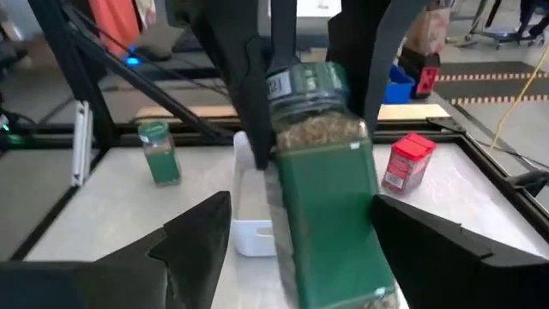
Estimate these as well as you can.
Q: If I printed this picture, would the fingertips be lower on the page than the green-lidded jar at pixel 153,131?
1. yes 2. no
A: 1.
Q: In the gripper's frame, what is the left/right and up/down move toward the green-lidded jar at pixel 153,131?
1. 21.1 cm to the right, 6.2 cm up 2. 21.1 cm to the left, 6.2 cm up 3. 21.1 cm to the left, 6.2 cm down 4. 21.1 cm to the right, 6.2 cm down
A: 3.
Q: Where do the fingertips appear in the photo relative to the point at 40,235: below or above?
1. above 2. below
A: 1.
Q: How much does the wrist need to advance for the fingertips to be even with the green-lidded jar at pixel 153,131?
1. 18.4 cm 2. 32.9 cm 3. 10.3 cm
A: 2.
